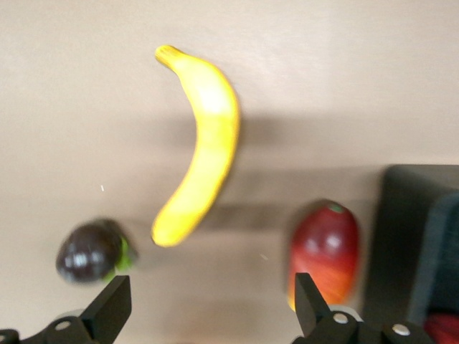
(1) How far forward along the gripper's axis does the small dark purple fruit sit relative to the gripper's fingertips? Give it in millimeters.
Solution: 98
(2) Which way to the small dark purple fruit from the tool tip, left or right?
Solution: left
